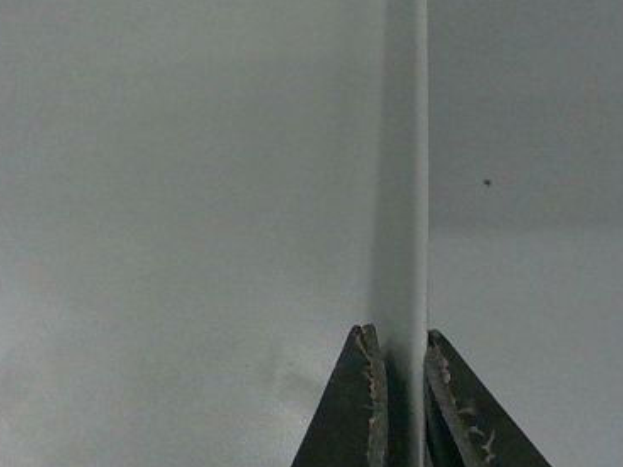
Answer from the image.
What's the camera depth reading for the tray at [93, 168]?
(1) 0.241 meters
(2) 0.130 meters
2
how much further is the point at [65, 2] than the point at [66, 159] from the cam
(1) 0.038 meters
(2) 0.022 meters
2
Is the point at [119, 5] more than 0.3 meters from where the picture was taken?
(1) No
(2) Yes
1
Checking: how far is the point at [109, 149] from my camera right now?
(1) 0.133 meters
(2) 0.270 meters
1
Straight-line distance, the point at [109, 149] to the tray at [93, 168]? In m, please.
0.005 meters
